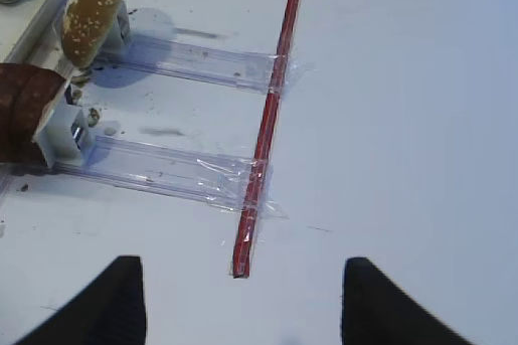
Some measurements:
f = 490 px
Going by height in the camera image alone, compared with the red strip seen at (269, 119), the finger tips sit lower.
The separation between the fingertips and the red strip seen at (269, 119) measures 261 millimeters.
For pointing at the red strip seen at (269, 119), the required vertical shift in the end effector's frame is down.
